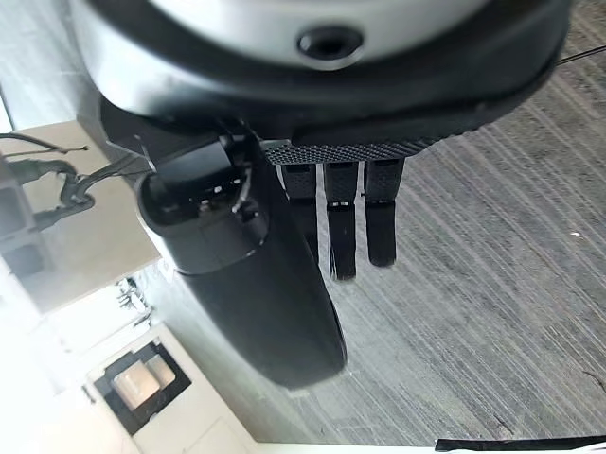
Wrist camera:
Which of pixel <145, 186> and pixel <391, 369> is at the front, depth-wise? Looks like pixel <145, 186>.
Is pixel <179, 176> less than 0.1 meters from the camera? yes
Compute the norm of the vector from pixel <179, 176> to pixel <316, 317>. (Unit: meters) A rough figure will do. About 0.05 meters, straight-line.
depth check: pixel <316, 317> vs pixel <407, 170>, which is farther Pixel <407, 170> is the farther one.
Depth reading at pixel <118, 58> in meters? A rough figure will do. 0.05 meters from the camera.
From where this photo was taken, how far away is pixel <191, 142> in meters? A rough figure will do. Somewhere near 0.06 meters.
I'm wondering how far pixel <145, 186> is from pixel <391, 369>. (Unit: meters) A rough figure will do. ~1.13 meters
